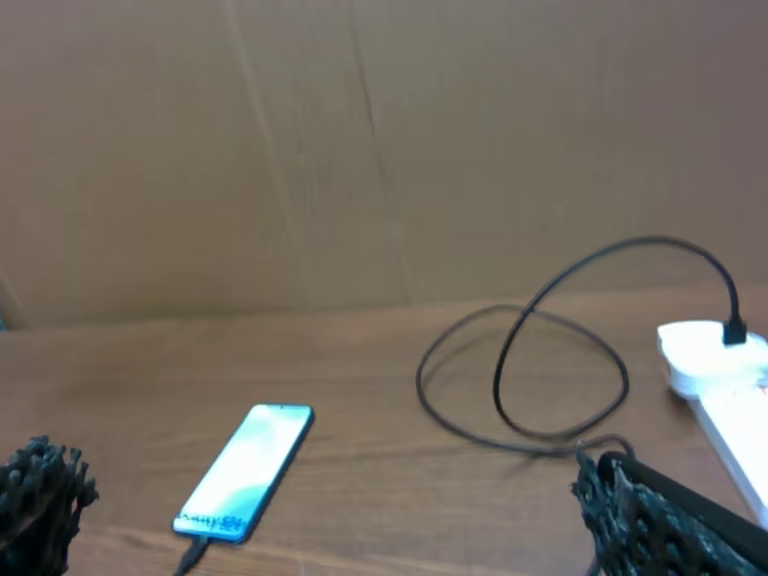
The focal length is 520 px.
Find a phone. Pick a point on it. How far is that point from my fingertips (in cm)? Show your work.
Where the fingertips would meet: pixel (340, 476), depth ≈ 9.5 cm
Phone: pixel (247, 469), depth ≈ 47.3 cm
Forward = object depth - fingertip depth = 47.3 - 9.5 = 37.8 cm
Right of the fingertips ≈ -8.6 cm
Down from the fingertips ≈ 13.3 cm
Straight-line distance = sqrt(forward^2 + right^2 + down^2) = sqrt(37.8^2 + (-8.6)^2 + 13.3^2) = 41.0 cm
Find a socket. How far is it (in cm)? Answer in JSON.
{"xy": [746, 418], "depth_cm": 37.0}
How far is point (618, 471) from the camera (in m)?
0.087
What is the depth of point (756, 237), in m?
0.537
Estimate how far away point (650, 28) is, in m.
0.479
